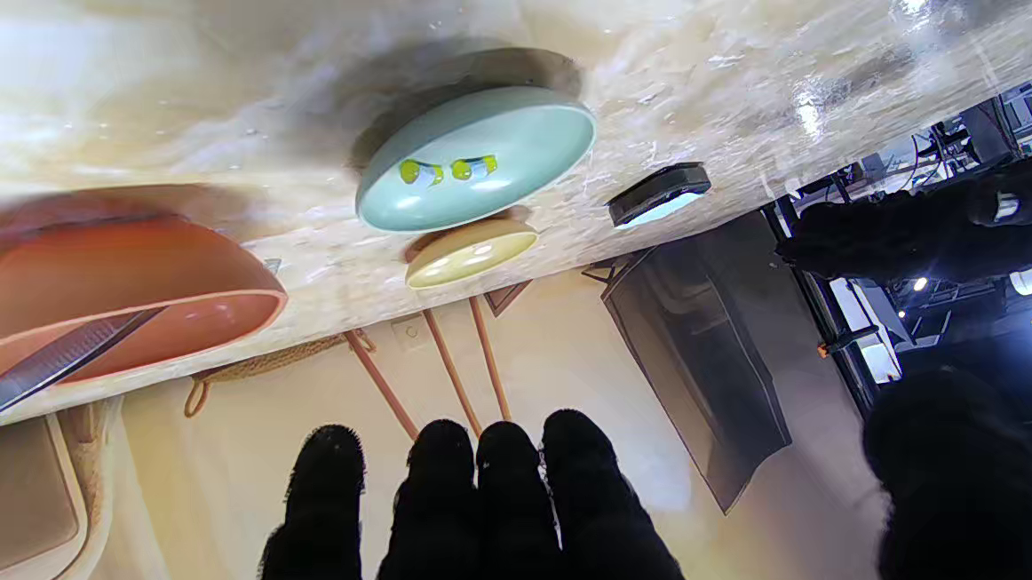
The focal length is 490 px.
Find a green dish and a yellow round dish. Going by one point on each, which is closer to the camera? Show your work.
Green dish: at (546, 125), depth ≈ 19.7 cm
Yellow round dish: at (464, 245), depth ≈ 30.7 cm
Depths: 19.7 < 30.7
Closer to the camera: green dish
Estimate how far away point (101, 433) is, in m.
0.402
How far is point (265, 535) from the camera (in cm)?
43.8
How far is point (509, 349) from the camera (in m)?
0.664
